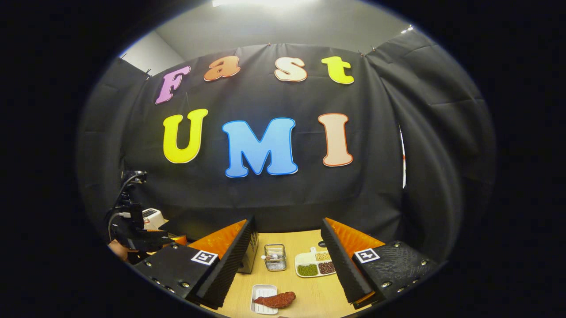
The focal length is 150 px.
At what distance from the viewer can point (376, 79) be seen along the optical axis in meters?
0.61

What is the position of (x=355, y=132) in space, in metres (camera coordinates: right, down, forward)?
(0.384, -0.183, 0.674)

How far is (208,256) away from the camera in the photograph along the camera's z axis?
59mm

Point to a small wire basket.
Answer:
(274, 257)

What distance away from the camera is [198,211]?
62.7 cm

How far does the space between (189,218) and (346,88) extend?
4.149 feet

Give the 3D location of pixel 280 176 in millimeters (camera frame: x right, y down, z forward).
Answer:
(-15, 74, 660)

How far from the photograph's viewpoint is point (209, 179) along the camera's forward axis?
2.082 ft

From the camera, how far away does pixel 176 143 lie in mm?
590

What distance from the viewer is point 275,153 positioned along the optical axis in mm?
657

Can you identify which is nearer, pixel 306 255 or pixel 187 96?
pixel 306 255

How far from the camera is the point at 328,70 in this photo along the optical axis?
0.66m

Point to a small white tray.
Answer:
[263,291]

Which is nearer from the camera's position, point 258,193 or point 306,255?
point 306,255

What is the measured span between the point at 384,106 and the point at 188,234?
1470 millimetres

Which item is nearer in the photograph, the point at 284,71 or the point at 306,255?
the point at 306,255

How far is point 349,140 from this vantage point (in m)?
0.67

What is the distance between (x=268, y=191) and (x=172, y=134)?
638mm

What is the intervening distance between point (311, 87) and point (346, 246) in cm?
79.6
